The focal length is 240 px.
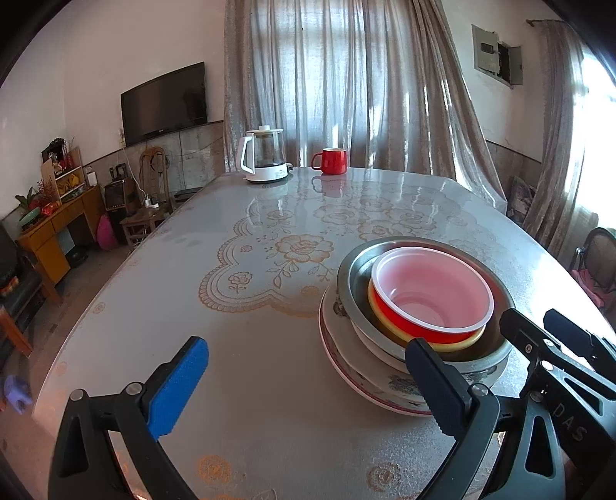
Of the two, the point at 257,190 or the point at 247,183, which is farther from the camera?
the point at 247,183

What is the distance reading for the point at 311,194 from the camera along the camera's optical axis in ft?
1.913

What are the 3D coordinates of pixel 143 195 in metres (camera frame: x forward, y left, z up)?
(1.879, 1.633, 0.735)

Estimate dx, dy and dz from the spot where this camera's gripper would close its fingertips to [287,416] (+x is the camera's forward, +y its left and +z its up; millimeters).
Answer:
(33, 15, -83)

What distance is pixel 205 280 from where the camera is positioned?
304mm

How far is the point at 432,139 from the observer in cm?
142.7

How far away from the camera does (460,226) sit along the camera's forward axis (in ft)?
1.453

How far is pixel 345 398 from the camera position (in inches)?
6.93

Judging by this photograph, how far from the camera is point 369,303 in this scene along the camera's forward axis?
0.187m

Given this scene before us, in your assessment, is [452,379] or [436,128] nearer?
[452,379]

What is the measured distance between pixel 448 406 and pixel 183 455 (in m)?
0.189

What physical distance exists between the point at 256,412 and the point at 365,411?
0.089m

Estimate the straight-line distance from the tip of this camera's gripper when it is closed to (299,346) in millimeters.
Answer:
100

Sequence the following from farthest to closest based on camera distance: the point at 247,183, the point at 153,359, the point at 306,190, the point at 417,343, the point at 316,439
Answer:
the point at 247,183, the point at 306,190, the point at 153,359, the point at 316,439, the point at 417,343

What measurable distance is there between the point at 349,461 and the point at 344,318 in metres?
0.123

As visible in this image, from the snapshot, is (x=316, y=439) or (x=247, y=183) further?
(x=247, y=183)

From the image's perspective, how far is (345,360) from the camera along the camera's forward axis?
16.4 centimetres

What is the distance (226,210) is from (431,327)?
485 millimetres

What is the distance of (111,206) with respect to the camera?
180.5cm

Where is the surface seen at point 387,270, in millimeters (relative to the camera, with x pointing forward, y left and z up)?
(211, -75, -2)

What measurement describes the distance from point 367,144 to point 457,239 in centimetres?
157.5

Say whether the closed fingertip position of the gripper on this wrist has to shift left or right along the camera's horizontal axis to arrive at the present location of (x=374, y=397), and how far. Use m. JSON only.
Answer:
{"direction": "right", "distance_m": 0.049}

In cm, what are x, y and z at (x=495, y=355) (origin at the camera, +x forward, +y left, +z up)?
(12.0, -13.5, -6.1)

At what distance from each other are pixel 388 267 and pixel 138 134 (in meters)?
2.525

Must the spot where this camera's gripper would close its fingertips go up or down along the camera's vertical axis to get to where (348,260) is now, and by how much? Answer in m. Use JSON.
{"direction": "up", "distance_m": 0.043}

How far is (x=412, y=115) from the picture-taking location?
1.408m

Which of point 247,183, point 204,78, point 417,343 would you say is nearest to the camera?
point 417,343
